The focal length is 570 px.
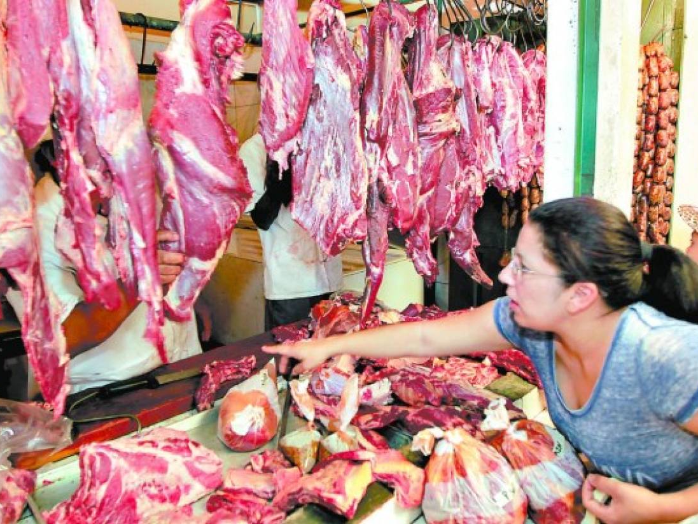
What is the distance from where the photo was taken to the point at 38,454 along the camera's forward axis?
1.99 metres

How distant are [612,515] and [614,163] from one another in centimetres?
136

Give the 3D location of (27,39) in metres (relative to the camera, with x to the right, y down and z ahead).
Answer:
(-0.88, -0.61, 1.54)

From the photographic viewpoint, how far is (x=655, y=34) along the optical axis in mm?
4691

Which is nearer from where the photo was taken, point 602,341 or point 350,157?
point 602,341

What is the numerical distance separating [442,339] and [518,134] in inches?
75.9

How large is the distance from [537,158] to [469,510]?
2840 millimetres

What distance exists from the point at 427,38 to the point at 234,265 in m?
3.79

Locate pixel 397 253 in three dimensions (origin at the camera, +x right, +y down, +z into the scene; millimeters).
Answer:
(463, -79, 5458)

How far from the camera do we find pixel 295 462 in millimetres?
2020

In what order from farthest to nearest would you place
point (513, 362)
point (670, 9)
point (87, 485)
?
1. point (670, 9)
2. point (513, 362)
3. point (87, 485)

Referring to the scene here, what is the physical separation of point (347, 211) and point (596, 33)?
124cm

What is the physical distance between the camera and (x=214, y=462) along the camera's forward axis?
195 cm

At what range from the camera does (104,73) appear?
1.64m

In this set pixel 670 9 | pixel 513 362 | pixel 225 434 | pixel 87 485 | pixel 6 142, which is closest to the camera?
pixel 6 142

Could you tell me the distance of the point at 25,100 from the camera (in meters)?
1.53

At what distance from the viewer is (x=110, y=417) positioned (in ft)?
7.34

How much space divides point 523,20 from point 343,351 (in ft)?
10.1

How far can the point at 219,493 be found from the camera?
188cm

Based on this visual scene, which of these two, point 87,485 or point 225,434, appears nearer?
point 87,485

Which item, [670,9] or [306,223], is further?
[670,9]

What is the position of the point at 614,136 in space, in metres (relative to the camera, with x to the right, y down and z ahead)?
(1.08, -0.51, 2.33)

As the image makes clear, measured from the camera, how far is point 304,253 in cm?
432
